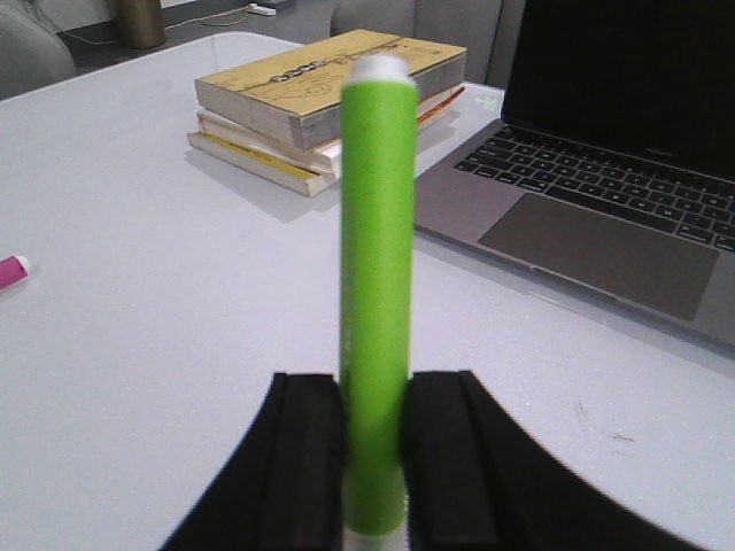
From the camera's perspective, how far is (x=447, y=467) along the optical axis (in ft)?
0.280

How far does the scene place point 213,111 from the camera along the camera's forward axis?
507 mm

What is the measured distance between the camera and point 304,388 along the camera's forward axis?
0.102 meters

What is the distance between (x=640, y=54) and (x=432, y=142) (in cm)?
18.6

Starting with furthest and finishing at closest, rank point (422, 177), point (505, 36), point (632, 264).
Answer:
point (505, 36), point (422, 177), point (632, 264)

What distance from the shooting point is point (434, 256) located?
39.5cm

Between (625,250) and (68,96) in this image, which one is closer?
(625,250)

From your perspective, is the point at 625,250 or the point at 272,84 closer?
the point at 625,250

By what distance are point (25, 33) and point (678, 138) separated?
79.9cm

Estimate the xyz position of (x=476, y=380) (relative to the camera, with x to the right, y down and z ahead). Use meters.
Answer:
(0.021, 0.022, 0.105)

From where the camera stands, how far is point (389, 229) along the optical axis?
0.319ft

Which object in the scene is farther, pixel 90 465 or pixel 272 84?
pixel 272 84

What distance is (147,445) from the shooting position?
27.6 centimetres

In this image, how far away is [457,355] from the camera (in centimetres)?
32.1

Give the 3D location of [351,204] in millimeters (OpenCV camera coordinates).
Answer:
(-2, -10, 98)

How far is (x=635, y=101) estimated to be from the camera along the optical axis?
1.587 feet

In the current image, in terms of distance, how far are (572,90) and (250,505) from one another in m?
0.515

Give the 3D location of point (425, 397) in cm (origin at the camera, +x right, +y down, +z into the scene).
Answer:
(1.1, 2.4, 10.1)

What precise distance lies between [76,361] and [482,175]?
0.326 metres

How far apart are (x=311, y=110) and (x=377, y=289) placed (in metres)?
0.353

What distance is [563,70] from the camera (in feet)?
1.668

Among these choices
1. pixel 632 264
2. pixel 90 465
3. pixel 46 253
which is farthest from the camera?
pixel 46 253
